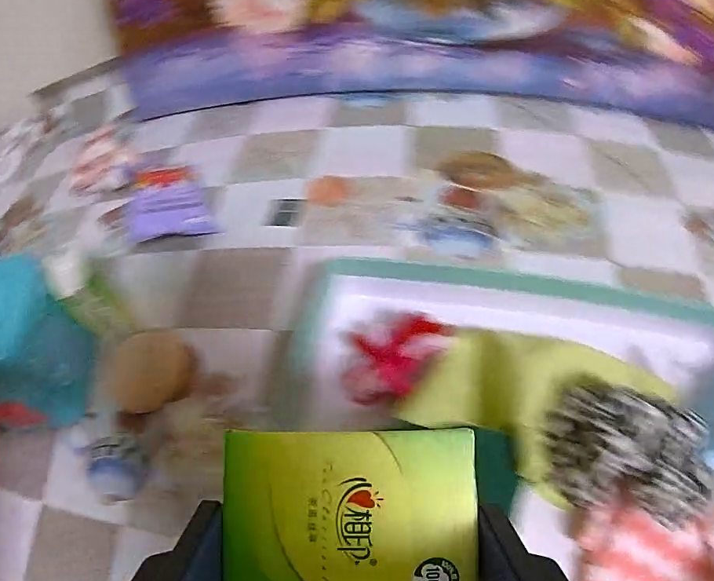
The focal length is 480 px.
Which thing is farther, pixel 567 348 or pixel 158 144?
pixel 158 144

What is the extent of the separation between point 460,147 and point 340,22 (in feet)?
0.492

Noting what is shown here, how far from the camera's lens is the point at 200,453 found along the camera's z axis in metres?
0.233

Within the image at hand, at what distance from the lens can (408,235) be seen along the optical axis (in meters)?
0.296

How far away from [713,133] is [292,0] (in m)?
0.380

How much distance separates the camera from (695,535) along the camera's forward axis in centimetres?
15.9

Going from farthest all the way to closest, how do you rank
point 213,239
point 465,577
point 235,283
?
point 213,239, point 235,283, point 465,577

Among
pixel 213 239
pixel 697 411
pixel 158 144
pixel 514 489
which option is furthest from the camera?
pixel 158 144

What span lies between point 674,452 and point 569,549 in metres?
0.066

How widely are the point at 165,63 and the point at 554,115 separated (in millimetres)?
345

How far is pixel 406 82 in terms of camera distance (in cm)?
38.6

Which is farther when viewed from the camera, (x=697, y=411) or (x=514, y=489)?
(x=697, y=411)

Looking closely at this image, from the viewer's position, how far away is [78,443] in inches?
9.68

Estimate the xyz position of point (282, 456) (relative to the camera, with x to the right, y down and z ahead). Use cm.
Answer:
(-1.8, 3.9, 10.8)

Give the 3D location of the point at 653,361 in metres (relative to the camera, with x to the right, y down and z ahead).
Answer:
(0.162, 0.032, 0.225)

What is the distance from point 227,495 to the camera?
0.341 feet

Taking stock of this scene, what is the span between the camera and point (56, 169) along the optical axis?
431 millimetres

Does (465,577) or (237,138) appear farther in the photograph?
(237,138)

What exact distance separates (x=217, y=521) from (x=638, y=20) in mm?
438

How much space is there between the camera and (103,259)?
1.089 feet

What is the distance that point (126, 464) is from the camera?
0.235 m

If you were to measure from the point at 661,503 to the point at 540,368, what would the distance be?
0.080 m

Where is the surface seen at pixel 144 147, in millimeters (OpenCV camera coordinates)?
(-196, -143, 412)
